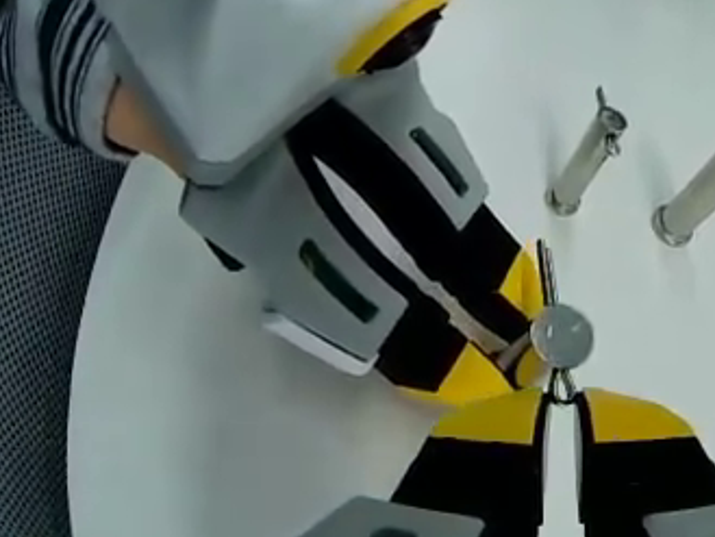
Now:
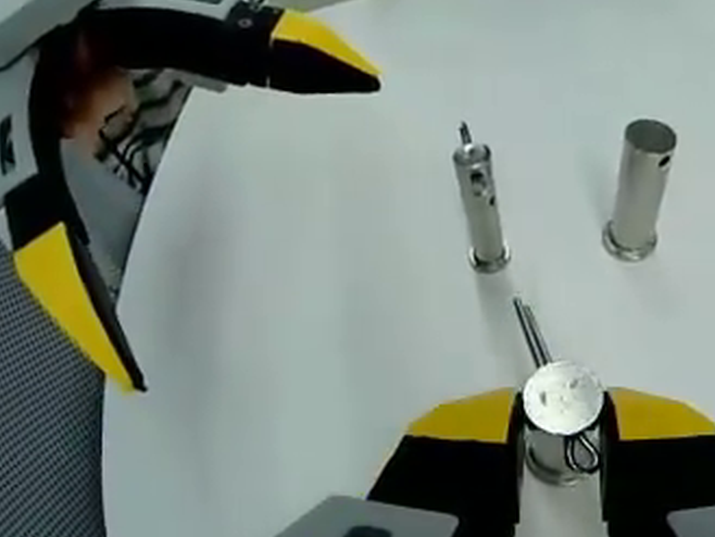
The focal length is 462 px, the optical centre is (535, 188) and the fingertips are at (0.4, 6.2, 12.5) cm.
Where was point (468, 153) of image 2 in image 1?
[610, 117]
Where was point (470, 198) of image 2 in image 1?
[589, 150]
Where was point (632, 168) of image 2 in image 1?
[711, 174]
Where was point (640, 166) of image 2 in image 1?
out of view
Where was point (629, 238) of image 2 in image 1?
[676, 225]
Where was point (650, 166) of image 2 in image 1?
out of view
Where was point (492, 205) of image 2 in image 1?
[602, 163]
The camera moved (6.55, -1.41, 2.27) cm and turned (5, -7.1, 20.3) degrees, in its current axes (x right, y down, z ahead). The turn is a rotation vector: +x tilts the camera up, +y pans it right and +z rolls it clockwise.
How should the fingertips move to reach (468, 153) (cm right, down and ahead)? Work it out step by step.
Same point in image 1: (610, 117)
Lens distortion: small
Corrected for the turn = (610, 117) rotated by (-5, 7.1, -20.3) degrees = (645, 124)
Shift in x = 645 - 468 = 177 px
Pixels from centre = 645 - 535 = 110 px
Depth = (focal length * move right - pixels from centre * move ahead) / shift = (462 * 6.55 - 110 * 2.27) / 177 = (3026.1 - 249.7) / 177 = 2776.4 / 177 = 15.7 cm
Right of the camera = (x - centre x) * depth / focal length = (468 - 535) * 15.7 / 462 = -2.3 cm
Down from the camera = (y - centre y) * depth / focal length = (153 - 188) * 15.7 / 462 = -1.2 cm
Offset = (right, down, depth) - fingertips = (-2.3, -1.2, 15.7) - (0.4, 6.2, 12.5) = (-2.7, -7.4, 3.2) cm
If I closed now, would that point be between the fingertips? no
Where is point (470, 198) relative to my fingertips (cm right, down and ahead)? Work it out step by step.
Same point in image 1: (589, 150)
Lens distortion: small
Corrected for the turn = (589, 150) rotated by (-5, 7.1, -20.3) degrees = (637, 162)
Shift in x = 637 - 470 = 167 px
Pixels from centre = 637 - 535 = 102 px
Depth = (focal length * move right - pixels from centre * move ahead) / shift = (462 * 6.55 - 102 * 2.27) / 167 = (3026.1 - 231.54) / 167 = 2794.56 / 167 = 16.7 cm
Right of the camera = (x - centre x) * depth / focal length = (470 - 535) * 16.7 / 462 = -2.3 cm
Down from the camera = (y - centre y) * depth / focal length = (198 - 188) * 16.7 / 462 = 0.4 cm
Offset = (right, down, depth) - fingertips = (-2.3, 0.4, 16.7) - (0.4, 6.2, 12.5) = (-2.7, -5.8, 4.2) cm
If I closed now, would that point be between the fingertips? no
